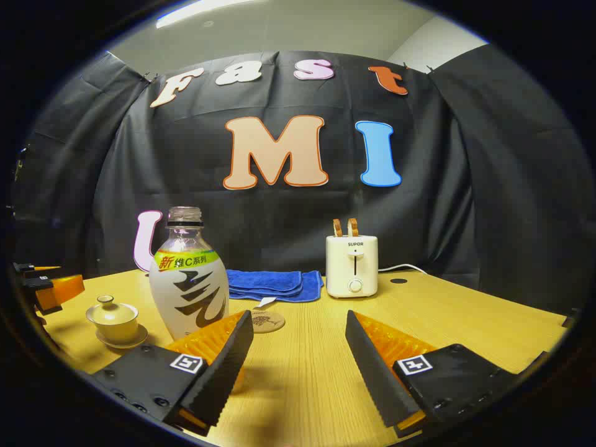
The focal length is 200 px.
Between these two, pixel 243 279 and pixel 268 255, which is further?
pixel 268 255

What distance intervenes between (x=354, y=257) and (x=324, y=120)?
21.42 inches

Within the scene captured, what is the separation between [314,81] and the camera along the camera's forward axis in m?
0.614

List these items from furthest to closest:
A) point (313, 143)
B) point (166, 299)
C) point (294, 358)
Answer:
point (313, 143)
point (294, 358)
point (166, 299)

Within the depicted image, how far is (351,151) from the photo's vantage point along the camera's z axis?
2.025 feet

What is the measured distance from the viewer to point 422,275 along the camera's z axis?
1.780 ft

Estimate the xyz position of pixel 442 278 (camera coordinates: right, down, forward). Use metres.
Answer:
(0.546, 0.233, 0.574)

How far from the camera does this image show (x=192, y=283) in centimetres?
12.2

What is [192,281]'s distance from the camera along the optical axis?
122 millimetres

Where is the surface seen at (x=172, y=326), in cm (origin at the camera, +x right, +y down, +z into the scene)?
(-10.2, 9.2, 11.4)

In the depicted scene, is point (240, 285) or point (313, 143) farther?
point (313, 143)

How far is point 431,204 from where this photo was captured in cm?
59.2

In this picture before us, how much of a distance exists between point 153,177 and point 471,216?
1278 millimetres

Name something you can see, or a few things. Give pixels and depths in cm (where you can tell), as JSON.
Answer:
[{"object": "table", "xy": [465, 323]}, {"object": "bottle", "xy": [189, 280], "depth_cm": 12.1}, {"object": "teacup", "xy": [112, 318]}, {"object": "coaster", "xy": [268, 320], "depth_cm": 31.3}, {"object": "toaster", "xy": [352, 265], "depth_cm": 40.7}, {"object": "folded towel", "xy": [273, 285], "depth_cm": 48.3}]

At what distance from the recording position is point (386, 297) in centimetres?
40.4

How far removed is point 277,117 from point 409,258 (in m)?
0.744

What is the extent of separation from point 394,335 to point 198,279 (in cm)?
14.2

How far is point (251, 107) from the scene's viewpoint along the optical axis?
623 mm
